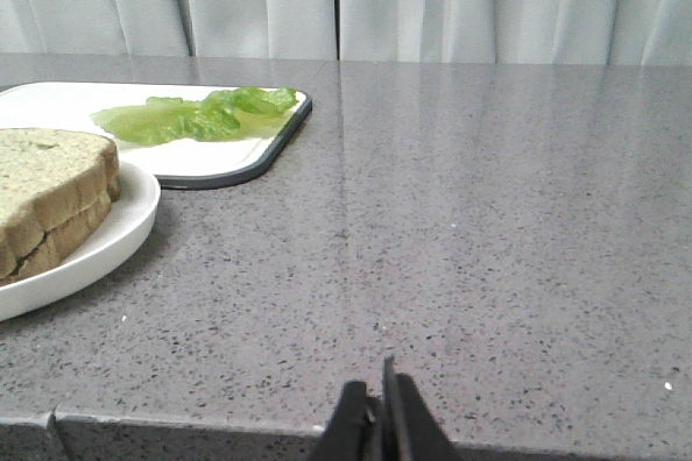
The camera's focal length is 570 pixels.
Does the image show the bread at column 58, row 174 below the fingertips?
No.
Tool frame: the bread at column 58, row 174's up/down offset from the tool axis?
0.4 in up in the tool frame.
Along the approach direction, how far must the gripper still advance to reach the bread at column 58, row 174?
7.7 in forward.
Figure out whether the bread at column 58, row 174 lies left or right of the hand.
Left, no doubt.
